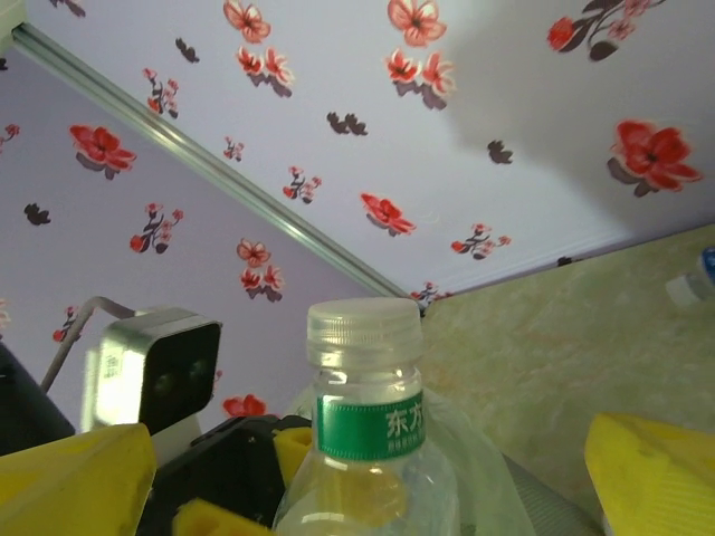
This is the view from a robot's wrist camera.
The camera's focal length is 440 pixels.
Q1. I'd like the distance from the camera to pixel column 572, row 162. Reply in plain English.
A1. Looking through the camera, pixel column 572, row 162 is about 0.554m away.

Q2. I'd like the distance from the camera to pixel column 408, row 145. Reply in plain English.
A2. Looking through the camera, pixel column 408, row 145 is about 0.650m away.

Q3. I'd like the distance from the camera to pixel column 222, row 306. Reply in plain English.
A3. Looking through the camera, pixel column 222, row 306 is about 0.843m away.

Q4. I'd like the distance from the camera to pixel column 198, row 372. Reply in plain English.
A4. Looking through the camera, pixel column 198, row 372 is about 0.181m away.

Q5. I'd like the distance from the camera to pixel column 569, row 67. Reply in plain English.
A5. Looking through the camera, pixel column 569, row 67 is about 0.463m away.

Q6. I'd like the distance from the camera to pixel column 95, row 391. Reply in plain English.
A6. Looking through the camera, pixel column 95, row 391 is about 0.163m away.

